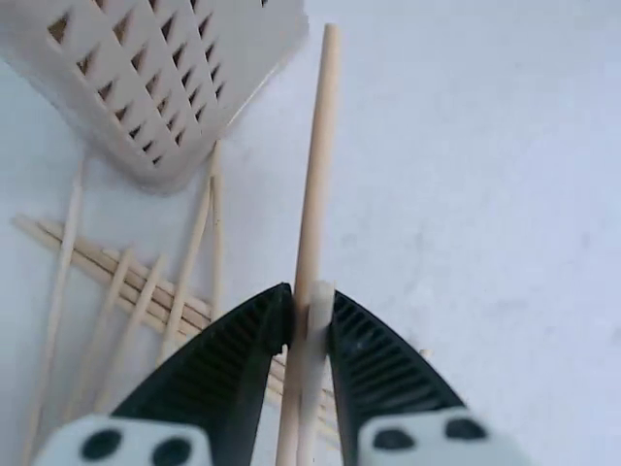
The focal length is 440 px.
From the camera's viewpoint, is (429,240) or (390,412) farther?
(429,240)

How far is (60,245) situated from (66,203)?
0.073ft

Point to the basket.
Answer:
(165, 67)

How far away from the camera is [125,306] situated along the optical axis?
0.23 m

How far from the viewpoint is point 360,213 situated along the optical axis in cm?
24.3

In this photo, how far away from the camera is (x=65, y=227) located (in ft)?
0.76

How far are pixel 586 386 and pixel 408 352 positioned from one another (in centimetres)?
18.8

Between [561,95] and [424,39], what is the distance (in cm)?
8.9

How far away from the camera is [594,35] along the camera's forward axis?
0.27 m

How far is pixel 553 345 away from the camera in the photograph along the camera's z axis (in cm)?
23.6

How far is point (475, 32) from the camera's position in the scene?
26.7 cm

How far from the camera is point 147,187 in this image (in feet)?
0.77

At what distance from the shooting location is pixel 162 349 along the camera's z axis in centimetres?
22.3

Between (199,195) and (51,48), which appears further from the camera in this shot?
(199,195)

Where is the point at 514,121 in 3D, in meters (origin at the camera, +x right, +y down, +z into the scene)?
(0.115, -0.066, 0.259)

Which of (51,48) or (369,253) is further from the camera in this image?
(369,253)

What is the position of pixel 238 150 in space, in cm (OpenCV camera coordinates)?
(-4.6, -4.6, 24.5)

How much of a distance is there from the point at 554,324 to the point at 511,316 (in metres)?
0.02
